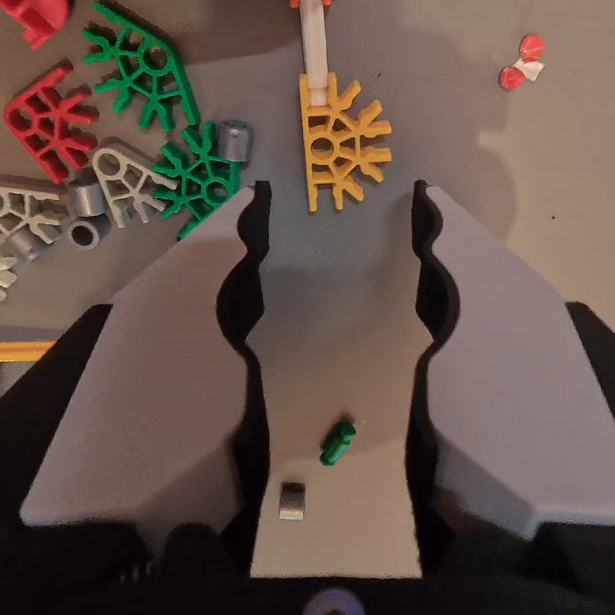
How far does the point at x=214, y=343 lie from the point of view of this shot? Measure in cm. 8.6cm
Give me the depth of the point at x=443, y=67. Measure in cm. 13.9cm
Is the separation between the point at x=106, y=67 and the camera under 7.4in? yes
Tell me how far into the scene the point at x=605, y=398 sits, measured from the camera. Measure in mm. 76mm
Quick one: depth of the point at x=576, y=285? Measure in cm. 16.9cm
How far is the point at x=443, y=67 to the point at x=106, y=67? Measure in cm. 9.2cm
